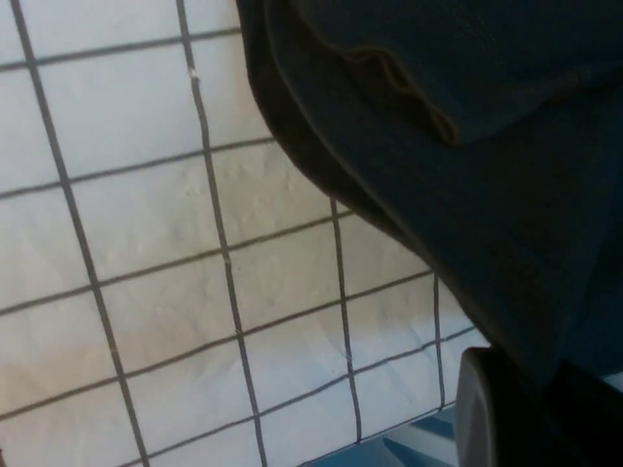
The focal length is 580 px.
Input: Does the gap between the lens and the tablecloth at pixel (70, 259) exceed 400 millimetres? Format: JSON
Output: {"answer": false}
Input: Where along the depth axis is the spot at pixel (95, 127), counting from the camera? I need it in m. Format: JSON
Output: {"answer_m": 0.192}
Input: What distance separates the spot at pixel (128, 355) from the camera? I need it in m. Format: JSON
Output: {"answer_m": 0.222}
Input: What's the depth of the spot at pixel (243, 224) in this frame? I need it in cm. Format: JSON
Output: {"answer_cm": 22.6}
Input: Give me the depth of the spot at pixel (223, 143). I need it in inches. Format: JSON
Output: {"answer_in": 8.4}
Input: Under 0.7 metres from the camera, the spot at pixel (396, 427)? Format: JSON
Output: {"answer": true}
